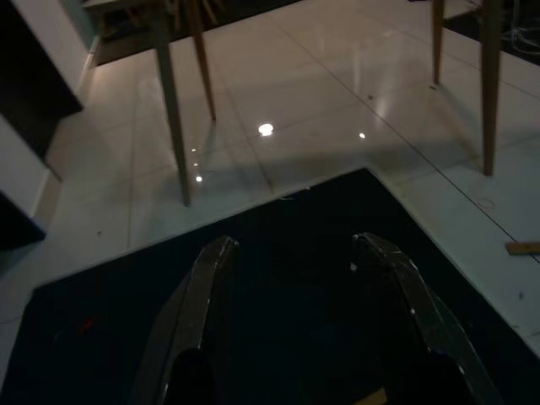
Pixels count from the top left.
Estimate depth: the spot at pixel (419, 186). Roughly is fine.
45 in, roughly.
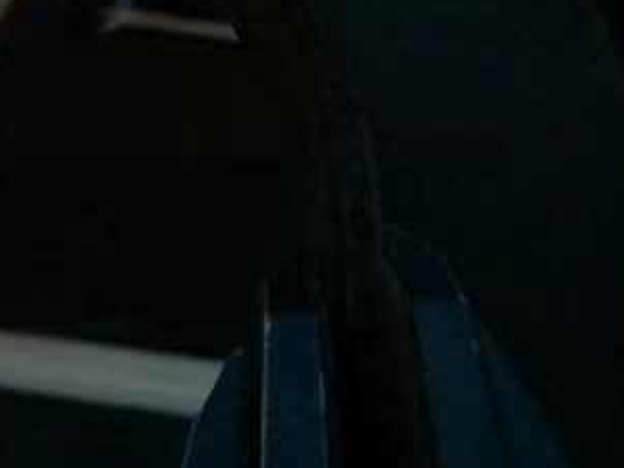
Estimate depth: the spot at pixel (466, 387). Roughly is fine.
3 in, roughly.
